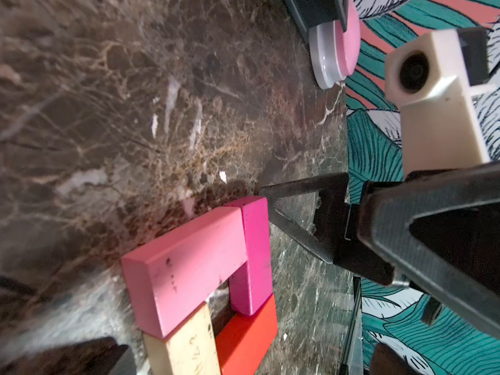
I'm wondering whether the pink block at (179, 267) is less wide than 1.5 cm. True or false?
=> False.
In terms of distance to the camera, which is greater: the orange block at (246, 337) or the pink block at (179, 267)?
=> That's the orange block.
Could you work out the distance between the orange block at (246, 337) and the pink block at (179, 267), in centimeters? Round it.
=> approx 7 cm
